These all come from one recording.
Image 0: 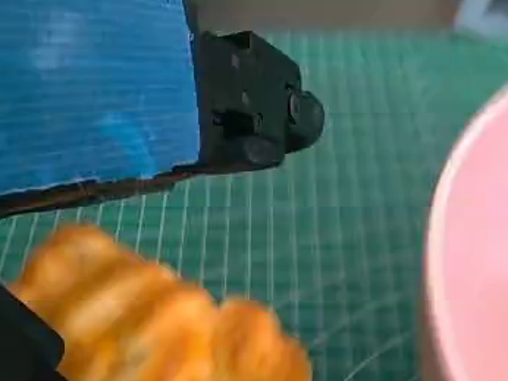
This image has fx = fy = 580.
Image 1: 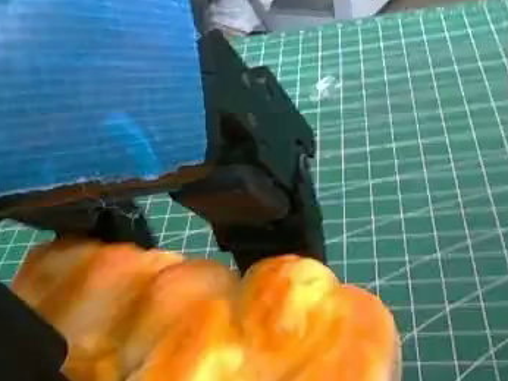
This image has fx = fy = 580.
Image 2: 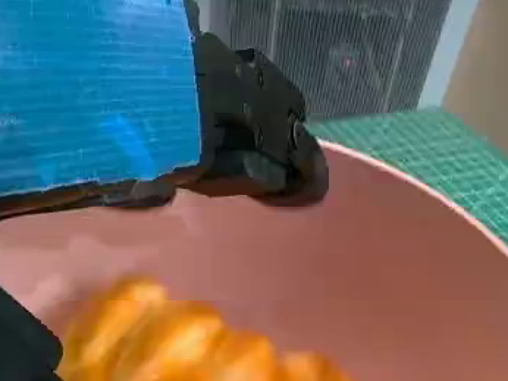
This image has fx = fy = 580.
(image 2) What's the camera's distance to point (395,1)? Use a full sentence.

From the lens, point (395,1) is about 109.6 centimetres away.

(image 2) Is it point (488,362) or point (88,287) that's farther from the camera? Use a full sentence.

Of point (488,362) and point (88,287), the more remote from the camera is point (88,287).

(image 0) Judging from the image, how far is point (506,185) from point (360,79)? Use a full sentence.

Taking depth into account, point (506,185) and point (360,79) are 14.8 centimetres apart.

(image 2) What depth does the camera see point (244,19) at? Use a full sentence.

Along the camera's viewing axis, point (244,19) is 111.4 centimetres out.

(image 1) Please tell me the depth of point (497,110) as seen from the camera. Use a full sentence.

Looking through the camera, point (497,110) is about 23.6 centimetres away.

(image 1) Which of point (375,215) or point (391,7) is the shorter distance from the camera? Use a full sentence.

Out of point (375,215) and point (391,7), closest to the camera is point (375,215).

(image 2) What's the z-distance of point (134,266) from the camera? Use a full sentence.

The camera is separated from point (134,266) by 23.0 centimetres.

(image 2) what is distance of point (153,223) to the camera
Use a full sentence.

Judging by eye, point (153,223) is 23.4 centimetres from the camera.

